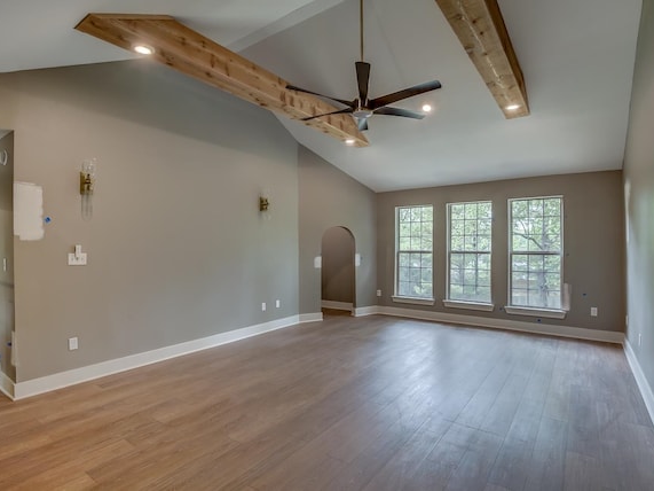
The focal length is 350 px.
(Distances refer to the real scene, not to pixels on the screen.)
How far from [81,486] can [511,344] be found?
15.8ft

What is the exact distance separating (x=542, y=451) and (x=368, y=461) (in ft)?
3.85

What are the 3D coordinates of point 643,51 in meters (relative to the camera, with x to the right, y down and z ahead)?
(2.55, -1.56, 2.72)

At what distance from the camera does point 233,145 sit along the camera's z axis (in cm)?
502

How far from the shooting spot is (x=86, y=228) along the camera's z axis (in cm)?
361

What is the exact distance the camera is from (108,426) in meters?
2.73

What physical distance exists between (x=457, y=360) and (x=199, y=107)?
14.9ft

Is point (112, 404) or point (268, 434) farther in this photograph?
point (112, 404)

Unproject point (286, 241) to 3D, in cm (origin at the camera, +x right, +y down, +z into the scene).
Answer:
(-66, -7, 589)

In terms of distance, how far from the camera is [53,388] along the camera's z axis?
341cm

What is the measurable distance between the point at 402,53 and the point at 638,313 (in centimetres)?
360

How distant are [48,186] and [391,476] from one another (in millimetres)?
3760

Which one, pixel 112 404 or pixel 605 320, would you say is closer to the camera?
pixel 112 404

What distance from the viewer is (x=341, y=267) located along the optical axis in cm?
776

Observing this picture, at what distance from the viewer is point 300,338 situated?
16.9 feet

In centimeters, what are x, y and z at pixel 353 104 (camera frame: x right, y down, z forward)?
(24, -125, 310)

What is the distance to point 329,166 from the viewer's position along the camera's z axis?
21.2ft

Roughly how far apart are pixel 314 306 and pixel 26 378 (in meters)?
3.98

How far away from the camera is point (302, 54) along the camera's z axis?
12.9 feet

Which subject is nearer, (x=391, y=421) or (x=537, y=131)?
(x=391, y=421)

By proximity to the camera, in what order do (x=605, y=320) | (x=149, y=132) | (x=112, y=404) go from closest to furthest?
(x=112, y=404) → (x=149, y=132) → (x=605, y=320)

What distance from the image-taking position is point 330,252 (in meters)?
8.01

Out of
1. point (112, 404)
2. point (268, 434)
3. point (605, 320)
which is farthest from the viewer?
point (605, 320)
